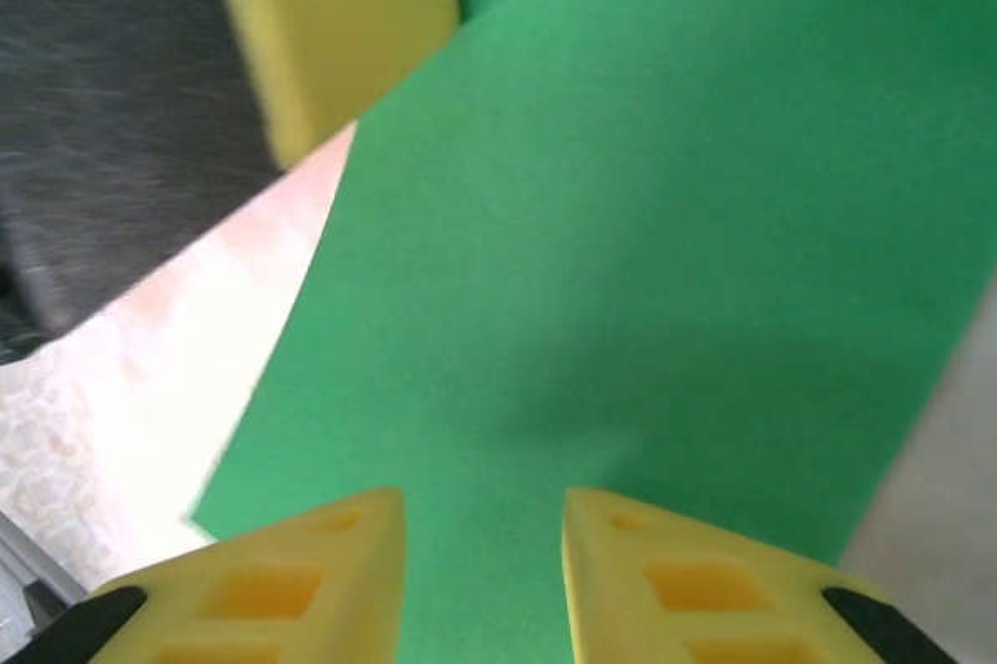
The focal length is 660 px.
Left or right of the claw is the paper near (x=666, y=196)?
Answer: Right.
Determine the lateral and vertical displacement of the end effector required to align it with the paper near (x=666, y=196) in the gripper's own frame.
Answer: Right: 0.024 m / up: 0.043 m.
